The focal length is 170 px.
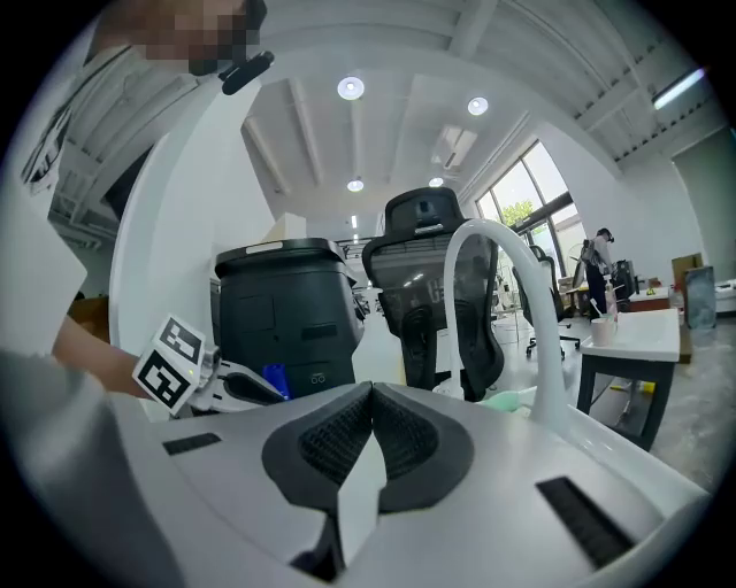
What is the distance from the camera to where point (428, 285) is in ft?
2.092

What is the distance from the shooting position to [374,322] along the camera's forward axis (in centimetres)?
27.0

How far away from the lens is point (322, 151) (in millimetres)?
4831

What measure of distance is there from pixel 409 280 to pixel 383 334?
41.9 centimetres

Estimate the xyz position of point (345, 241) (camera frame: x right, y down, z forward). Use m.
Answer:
(-1.055, -2.183, 6.820)

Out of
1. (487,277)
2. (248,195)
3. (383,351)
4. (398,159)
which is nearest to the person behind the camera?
(383,351)

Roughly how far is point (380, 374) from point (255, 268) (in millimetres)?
583

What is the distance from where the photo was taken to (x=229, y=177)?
1663 millimetres

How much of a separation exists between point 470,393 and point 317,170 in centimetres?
749.9

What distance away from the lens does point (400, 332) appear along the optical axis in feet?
2.350

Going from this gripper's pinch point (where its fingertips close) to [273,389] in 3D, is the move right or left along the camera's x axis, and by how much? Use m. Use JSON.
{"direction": "left", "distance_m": 0.149}

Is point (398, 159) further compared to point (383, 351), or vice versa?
point (398, 159)

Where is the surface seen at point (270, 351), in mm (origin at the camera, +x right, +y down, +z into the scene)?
(-350, 196, 540)

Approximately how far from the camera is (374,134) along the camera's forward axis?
4330 millimetres

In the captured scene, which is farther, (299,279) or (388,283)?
(388,283)

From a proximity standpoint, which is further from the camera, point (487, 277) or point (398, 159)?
point (398, 159)

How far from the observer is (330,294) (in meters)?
0.620

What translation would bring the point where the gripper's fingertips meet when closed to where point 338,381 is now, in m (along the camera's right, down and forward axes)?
(-0.109, 0.250, 0.462)

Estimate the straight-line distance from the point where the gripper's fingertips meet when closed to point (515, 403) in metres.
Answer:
0.383

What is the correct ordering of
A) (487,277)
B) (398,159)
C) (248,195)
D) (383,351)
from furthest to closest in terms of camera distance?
(398,159), (248,195), (487,277), (383,351)

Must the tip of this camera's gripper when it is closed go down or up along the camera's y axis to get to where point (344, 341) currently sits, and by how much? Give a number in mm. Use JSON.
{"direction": "down", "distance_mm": 112}

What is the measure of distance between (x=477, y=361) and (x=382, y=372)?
0.616 meters

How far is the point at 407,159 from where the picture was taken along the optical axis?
5.215 meters

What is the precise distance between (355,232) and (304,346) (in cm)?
736.9

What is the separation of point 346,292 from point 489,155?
6.385 metres

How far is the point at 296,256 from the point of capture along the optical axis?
22.81 inches

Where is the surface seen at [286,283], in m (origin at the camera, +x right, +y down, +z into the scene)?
(-0.299, -0.044, 0.578)
